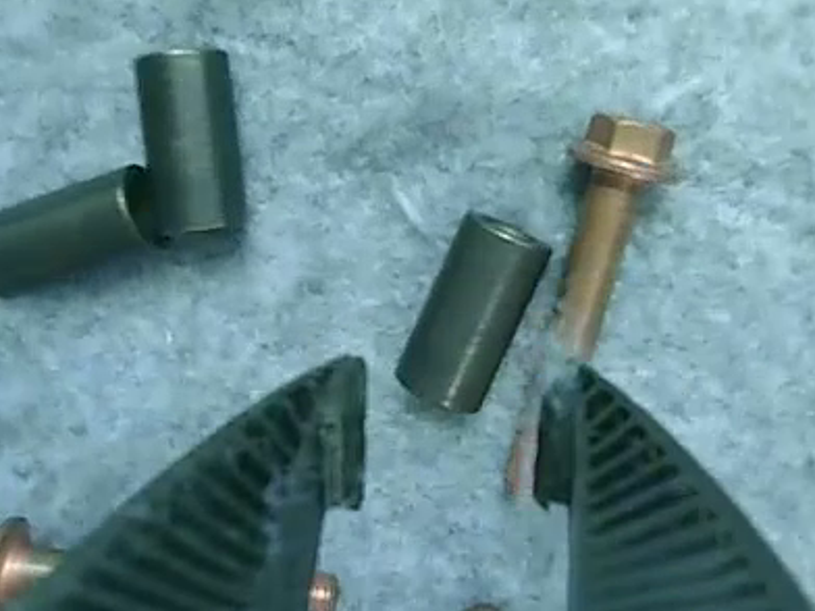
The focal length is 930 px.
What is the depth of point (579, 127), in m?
0.178
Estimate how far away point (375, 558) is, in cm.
18.8
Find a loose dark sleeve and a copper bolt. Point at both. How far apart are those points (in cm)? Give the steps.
Loose dark sleeve: at (472, 312), depth ≈ 16.8 cm
Copper bolt: at (612, 225), depth ≈ 16.8 cm
Difference in the image plane ≈ 2.9 cm
Depth difference = 16.8 − 16.8 = 0.0 cm
Total distance = √(difference in the image plane² + depth difference²) = √(2.9² + 0.0²) = 2.9 cm
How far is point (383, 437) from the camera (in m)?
0.187
